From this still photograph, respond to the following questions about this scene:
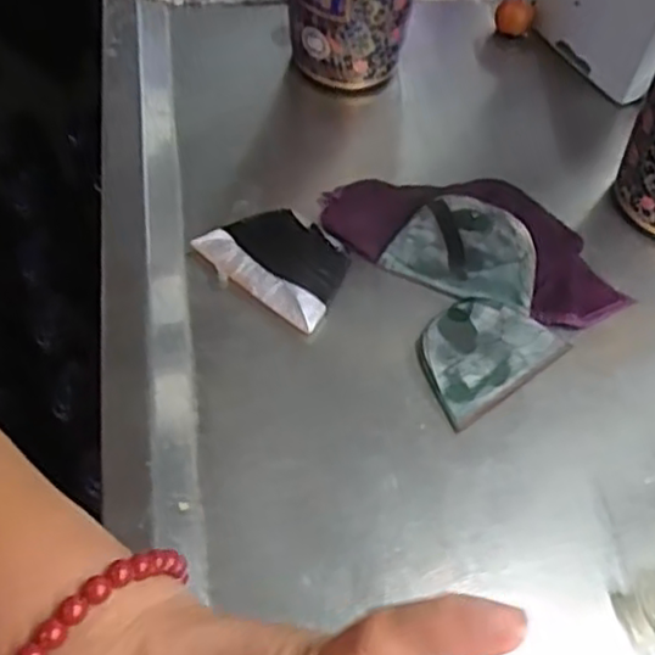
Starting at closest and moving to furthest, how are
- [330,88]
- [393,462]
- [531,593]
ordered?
[531,593]
[393,462]
[330,88]

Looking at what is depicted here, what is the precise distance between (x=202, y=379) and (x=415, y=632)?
0.25 m

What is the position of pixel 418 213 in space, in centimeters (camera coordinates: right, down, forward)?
(5.3, -6.5, 45.7)

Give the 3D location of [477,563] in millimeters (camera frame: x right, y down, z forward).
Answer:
(71, 110, 370)

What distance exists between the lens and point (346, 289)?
45.5 cm

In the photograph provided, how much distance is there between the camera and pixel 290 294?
1.443 ft

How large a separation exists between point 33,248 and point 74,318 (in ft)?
0.37

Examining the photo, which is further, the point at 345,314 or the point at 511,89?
the point at 511,89

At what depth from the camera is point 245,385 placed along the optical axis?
1.381 ft

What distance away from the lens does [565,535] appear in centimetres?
38.0

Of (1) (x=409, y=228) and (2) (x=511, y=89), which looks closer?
(1) (x=409, y=228)

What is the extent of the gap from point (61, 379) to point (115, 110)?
439mm

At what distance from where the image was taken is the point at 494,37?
59.7 centimetres

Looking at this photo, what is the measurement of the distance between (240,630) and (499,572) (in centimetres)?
17.9

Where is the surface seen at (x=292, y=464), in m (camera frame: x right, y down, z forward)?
(-0.016, 0.068, 0.398)

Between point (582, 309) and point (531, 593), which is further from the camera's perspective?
point (582, 309)

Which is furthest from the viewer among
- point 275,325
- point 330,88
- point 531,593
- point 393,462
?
point 330,88

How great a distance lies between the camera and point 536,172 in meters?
0.58

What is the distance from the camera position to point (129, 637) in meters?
0.23

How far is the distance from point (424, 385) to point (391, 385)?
1.7cm

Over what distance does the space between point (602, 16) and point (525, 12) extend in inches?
2.37

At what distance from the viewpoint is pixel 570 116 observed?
57.8 cm

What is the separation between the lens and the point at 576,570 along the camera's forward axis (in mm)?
370
